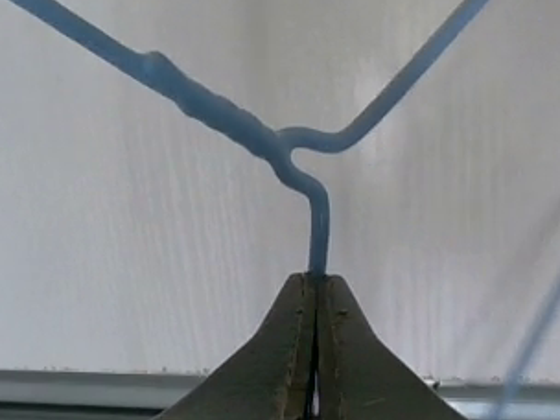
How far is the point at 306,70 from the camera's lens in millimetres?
283

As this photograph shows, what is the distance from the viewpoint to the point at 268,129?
288 mm

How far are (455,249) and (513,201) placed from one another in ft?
0.090

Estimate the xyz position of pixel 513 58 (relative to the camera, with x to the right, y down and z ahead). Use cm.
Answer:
(8.4, -5.5, 26.4)

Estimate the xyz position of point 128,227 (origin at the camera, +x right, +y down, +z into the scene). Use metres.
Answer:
(-0.063, 0.008, 0.304)

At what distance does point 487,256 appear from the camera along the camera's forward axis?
270 millimetres

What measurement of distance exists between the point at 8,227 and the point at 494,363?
8.34 inches

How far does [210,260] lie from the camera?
0.296 meters

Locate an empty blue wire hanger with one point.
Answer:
(203, 104)

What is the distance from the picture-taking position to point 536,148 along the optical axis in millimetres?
263

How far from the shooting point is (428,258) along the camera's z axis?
27.5 cm

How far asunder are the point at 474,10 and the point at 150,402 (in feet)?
0.670

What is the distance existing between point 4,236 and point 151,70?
0.321 feet

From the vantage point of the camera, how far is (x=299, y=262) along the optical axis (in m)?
0.288

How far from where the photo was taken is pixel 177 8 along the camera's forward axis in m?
0.294
